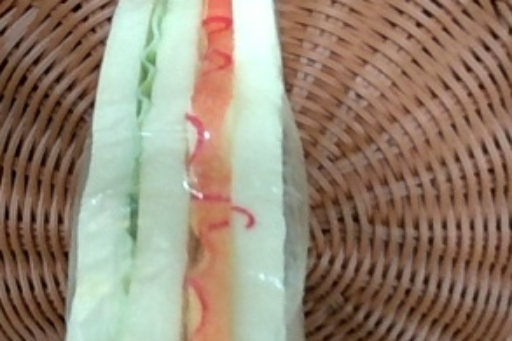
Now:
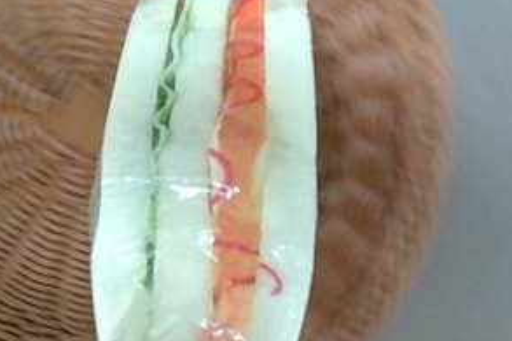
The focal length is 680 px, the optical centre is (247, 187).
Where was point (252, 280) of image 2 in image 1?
moved
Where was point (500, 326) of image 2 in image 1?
out of view
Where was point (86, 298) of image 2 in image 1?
out of view
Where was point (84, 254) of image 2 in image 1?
out of view
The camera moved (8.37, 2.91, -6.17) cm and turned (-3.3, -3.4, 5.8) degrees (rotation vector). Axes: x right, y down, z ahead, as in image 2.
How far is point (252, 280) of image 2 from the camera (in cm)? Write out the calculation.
Same point in image 1: it moved, so can't triangulate
Estimated depth ~ 14.8 cm
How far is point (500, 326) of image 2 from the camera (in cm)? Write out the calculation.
Same point in image 1: out of view, so can't triangulate
Estimated depth ~ 33.6 cm
